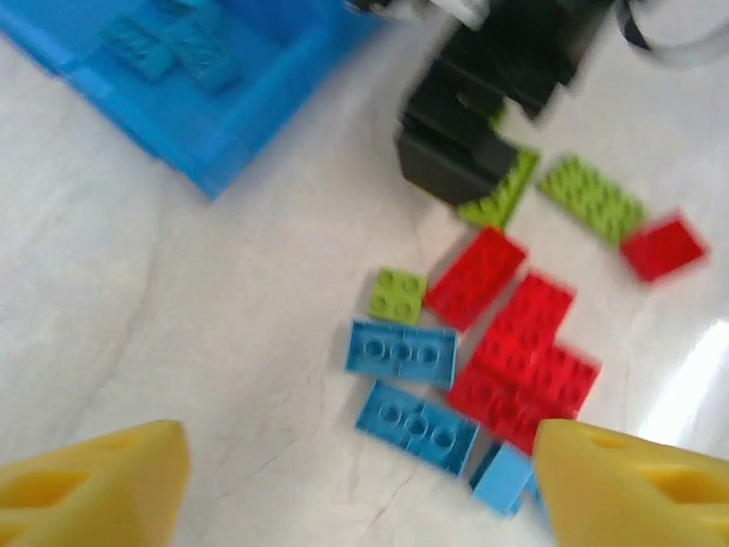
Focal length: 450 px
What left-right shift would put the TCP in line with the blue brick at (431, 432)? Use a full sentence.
Taken left-right from the claw, the blue brick at (431, 432) is located 4.1 centimetres to the right.

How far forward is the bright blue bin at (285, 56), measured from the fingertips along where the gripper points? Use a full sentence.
To be level with the bright blue bin at (285, 56), the gripper must still advance 26.7 centimetres.

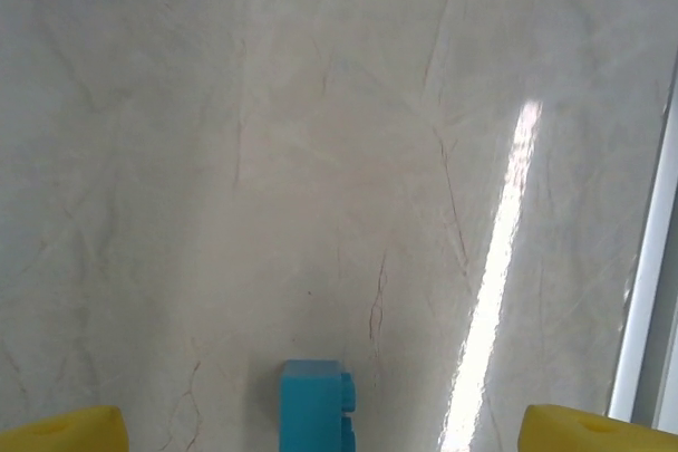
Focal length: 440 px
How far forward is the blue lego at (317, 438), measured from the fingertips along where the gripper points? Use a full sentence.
To be level with the blue lego at (317, 438), the gripper must still advance 2.8 centimetres.

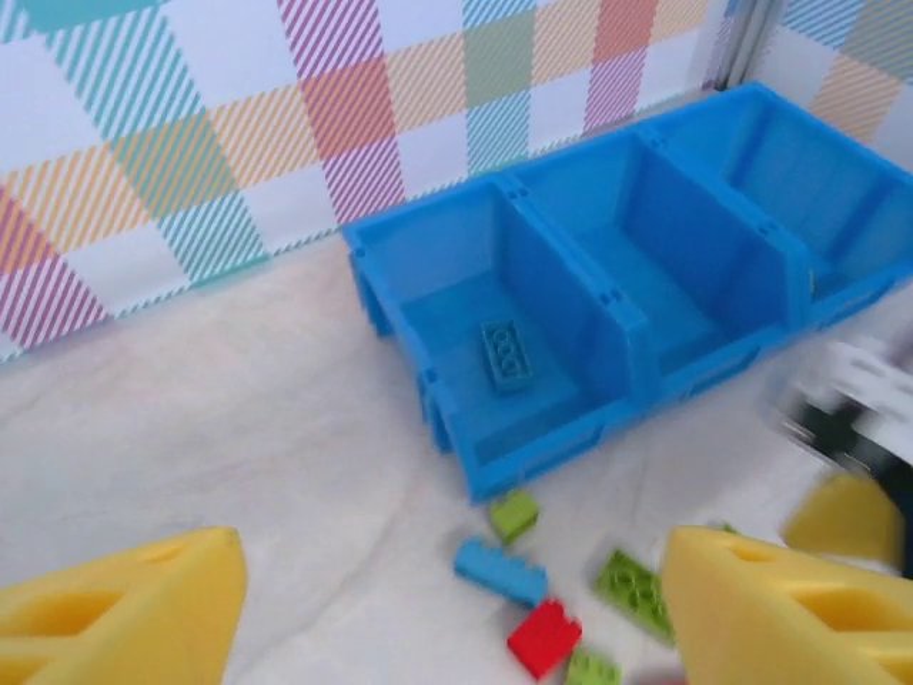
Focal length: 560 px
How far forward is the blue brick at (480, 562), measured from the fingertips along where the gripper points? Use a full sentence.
To be level with the blue brick at (480, 562), the gripper must still advance 21.0 centimetres.

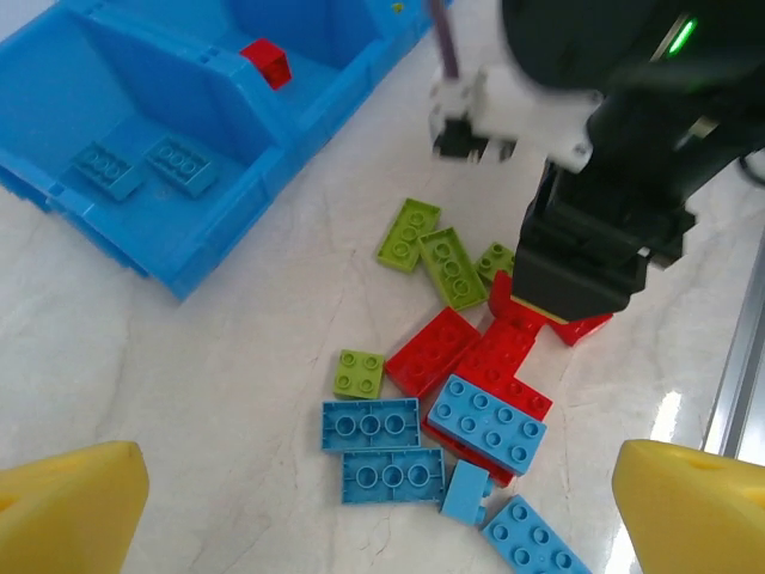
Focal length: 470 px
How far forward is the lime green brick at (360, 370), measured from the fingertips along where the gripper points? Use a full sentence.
To be level with the lime green brick at (360, 370), the gripper must still advance 19.7 centimetres.

